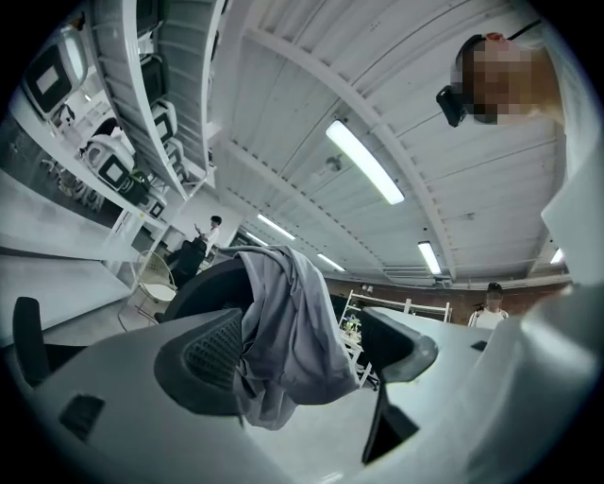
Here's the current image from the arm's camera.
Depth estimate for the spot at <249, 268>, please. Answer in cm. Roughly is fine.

12 centimeters

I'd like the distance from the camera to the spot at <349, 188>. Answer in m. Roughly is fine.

2.25 meters

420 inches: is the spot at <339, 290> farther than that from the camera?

no

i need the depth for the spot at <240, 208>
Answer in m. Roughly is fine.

4.80 meters

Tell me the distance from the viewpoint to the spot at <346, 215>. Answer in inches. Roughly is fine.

115 inches

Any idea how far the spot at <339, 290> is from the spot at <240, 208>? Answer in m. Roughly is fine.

4.60 meters

